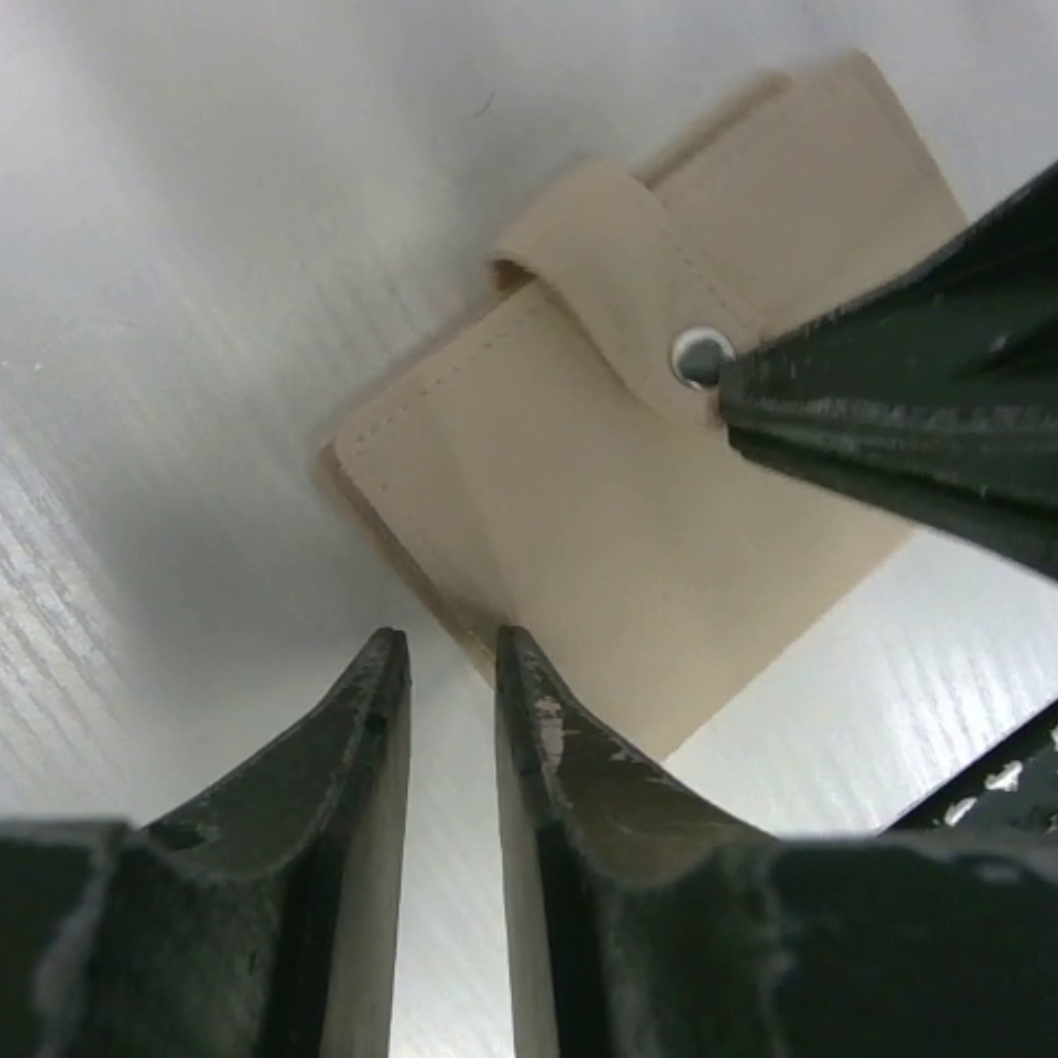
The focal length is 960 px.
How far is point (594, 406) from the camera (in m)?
0.146
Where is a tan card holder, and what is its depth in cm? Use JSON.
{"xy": [560, 505], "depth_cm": 14.7}
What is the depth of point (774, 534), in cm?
15.6
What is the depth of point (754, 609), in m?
0.158
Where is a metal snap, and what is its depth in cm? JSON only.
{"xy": [704, 347], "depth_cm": 14.3}
